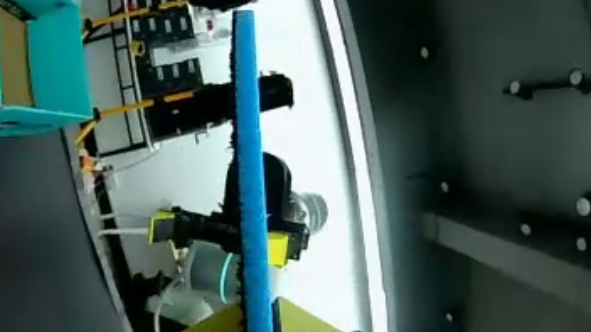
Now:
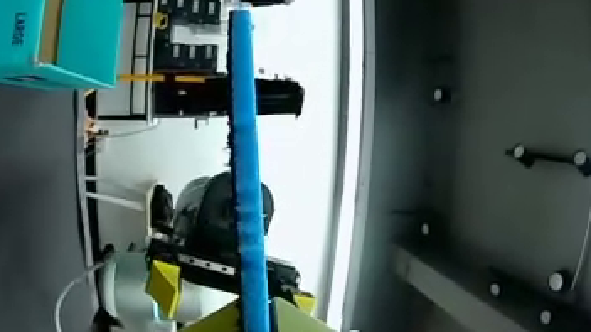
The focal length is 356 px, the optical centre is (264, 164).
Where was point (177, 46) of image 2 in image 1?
[160, 68]
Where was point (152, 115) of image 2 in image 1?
[151, 140]
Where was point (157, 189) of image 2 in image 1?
[174, 210]
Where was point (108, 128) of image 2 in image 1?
[112, 163]
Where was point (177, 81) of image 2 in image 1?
[167, 102]
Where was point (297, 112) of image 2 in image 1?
[289, 103]
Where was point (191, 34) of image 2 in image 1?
[170, 54]
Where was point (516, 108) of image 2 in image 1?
[502, 46]
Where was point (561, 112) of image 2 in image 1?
[546, 37]
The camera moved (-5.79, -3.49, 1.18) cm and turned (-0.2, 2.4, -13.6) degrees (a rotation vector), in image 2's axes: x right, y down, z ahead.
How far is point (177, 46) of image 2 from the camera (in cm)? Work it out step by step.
Same point in image 1: (160, 68)
Lens distortion: too large to triangulate
Depth by eye ≈ 268.6 cm
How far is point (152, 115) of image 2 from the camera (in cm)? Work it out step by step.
Same point in image 1: (151, 140)
Lens distortion: small
Without the rotation = (151, 140) rotated by (0.2, -2.4, 13.6) degrees = (144, 110)
Disparity in x = 144 − 152 = -8 px, too small to triangulate
Depth by eye ≈ 265.5 cm
